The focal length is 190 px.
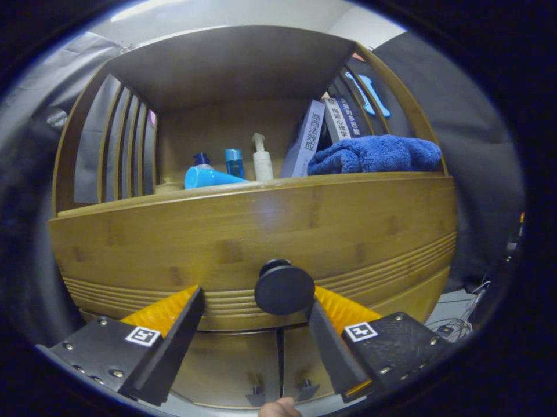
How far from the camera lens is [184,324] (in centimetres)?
8.1

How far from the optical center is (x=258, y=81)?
0.408 m

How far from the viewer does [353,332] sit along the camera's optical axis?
6.6 cm

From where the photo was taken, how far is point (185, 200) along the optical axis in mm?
133

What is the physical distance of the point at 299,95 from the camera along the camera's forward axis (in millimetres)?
505

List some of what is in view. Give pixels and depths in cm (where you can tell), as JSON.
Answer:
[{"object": "blue towel", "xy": [375, 154], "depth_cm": 17.6}, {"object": "round black knob", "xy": [284, 288]}, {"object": "countertop", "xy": [248, 188], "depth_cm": 14.3}, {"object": "white pump bottle", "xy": [261, 159], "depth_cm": 44.6}, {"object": "drawer", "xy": [254, 237], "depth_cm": 14.0}]

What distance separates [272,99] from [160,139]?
38.4cm

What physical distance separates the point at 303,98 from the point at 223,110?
0.860 feet

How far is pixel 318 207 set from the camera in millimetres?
148

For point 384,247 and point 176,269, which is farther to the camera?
point 384,247

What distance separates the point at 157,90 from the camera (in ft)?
1.063

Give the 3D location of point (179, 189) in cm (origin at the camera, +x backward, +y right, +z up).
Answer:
(-38.6, -22.1, 5.3)

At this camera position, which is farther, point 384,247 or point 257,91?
point 257,91

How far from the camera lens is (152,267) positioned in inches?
5.00

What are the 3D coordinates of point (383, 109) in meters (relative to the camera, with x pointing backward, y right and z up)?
(-0.670, 0.517, 0.535)

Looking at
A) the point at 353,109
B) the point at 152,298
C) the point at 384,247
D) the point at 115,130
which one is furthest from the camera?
the point at 353,109

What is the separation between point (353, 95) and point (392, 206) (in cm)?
37.0

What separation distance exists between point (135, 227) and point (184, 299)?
0.265 feet
